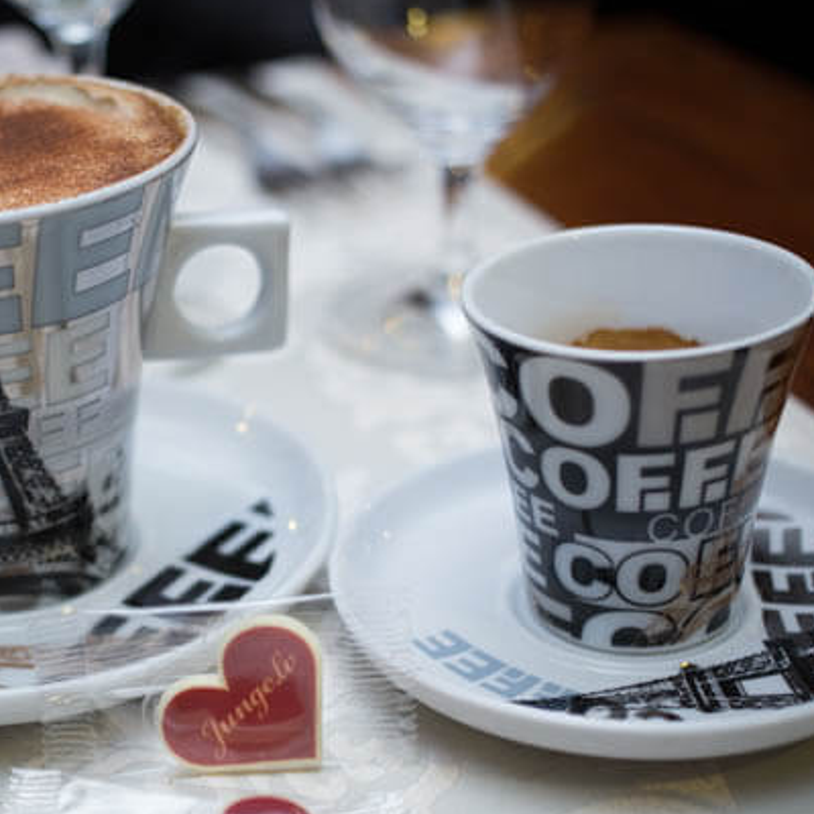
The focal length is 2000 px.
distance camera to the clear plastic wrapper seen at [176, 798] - 0.362 m
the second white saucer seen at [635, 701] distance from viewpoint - 0.373 m
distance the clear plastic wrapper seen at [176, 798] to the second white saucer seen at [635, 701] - 0.088 m
